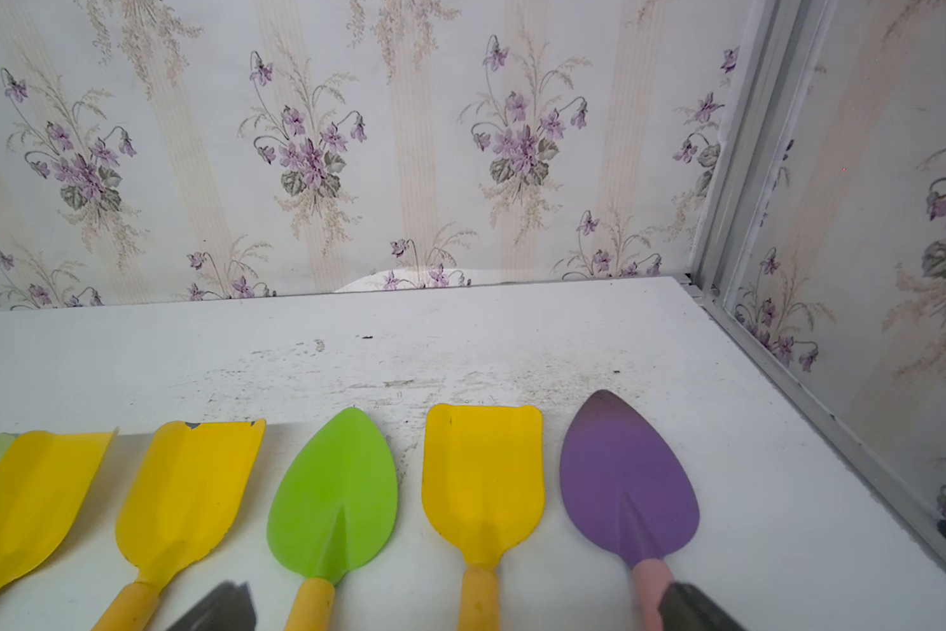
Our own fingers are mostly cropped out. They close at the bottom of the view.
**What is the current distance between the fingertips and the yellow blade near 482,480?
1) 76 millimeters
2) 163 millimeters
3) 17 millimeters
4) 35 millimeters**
2) 163 millimeters

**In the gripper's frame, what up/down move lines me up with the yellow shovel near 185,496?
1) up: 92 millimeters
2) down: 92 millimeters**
2) down: 92 millimeters

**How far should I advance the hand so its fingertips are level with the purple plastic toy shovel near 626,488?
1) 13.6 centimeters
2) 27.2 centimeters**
1) 13.6 centimeters

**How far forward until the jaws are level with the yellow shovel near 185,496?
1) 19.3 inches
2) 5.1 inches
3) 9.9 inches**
2) 5.1 inches

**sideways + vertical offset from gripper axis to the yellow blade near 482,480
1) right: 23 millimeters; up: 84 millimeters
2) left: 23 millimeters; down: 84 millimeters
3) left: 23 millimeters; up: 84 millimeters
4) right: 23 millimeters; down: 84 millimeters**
4) right: 23 millimeters; down: 84 millimeters

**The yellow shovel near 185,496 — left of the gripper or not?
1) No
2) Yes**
2) Yes

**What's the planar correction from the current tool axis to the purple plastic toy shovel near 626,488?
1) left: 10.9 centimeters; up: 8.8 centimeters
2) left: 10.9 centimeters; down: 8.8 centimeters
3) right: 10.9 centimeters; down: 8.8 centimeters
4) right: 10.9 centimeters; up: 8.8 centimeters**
3) right: 10.9 centimeters; down: 8.8 centimeters

